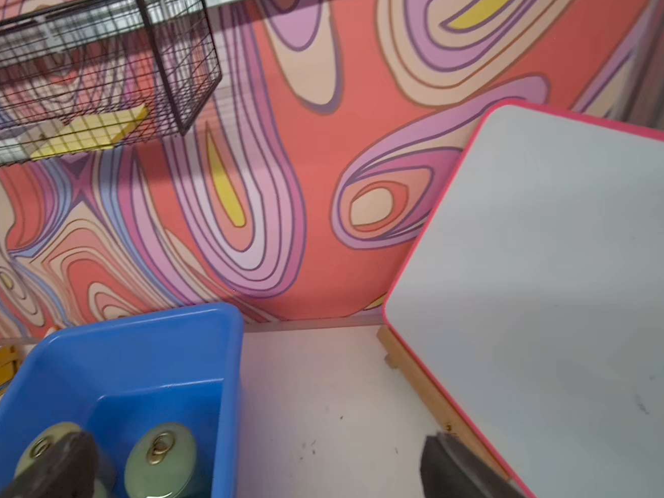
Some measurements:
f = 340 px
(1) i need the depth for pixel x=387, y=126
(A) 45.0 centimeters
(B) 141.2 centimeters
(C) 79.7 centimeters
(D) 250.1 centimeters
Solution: (A)
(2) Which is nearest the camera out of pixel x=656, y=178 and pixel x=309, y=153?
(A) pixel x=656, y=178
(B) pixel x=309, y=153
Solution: (A)
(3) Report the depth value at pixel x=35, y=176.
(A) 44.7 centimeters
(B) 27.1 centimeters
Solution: (A)
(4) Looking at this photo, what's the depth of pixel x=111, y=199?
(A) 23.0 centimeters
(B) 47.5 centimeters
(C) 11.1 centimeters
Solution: (B)
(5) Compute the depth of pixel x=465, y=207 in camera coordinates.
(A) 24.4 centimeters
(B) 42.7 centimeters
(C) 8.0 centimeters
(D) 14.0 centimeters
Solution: (B)
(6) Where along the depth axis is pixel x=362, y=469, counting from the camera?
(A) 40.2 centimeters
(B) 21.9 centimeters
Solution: (A)
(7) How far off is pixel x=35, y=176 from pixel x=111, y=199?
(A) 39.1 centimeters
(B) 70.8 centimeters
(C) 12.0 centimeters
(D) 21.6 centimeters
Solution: (C)
